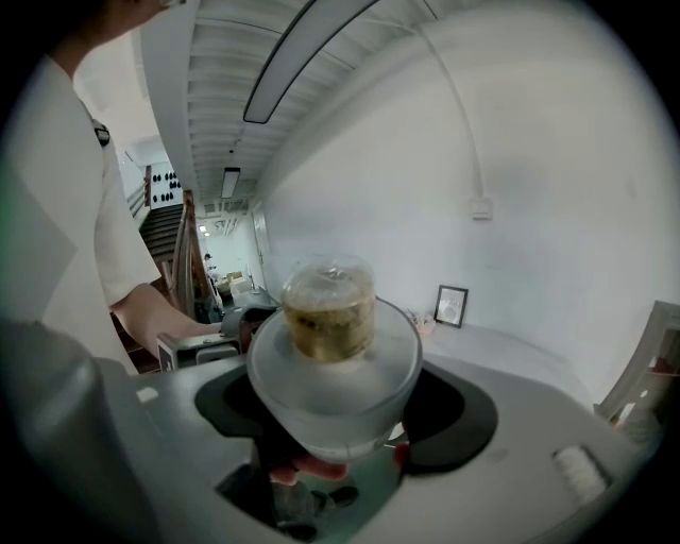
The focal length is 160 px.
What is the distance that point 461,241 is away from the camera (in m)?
0.657

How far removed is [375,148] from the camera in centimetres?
85.6

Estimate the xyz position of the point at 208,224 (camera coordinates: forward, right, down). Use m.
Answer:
(3.914, -3.906, -1.398)

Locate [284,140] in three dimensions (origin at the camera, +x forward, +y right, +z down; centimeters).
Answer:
(165.1, -70.9, -166.2)

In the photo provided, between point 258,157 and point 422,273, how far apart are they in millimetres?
2567

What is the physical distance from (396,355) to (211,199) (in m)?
4.094

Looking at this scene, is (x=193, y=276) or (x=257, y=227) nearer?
(x=193, y=276)

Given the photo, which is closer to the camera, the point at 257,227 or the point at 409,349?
the point at 409,349

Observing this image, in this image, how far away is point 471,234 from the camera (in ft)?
2.016

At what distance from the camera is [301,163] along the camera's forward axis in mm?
1481

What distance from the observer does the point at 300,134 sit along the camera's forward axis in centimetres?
138.8

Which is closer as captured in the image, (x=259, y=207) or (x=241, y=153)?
(x=241, y=153)

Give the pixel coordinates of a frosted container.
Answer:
(332, 373)

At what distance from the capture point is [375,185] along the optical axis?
93.9 centimetres

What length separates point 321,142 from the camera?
1.193 metres

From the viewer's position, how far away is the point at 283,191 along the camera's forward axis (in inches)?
75.78

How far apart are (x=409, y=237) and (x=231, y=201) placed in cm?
384.2

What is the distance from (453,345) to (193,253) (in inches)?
122.01
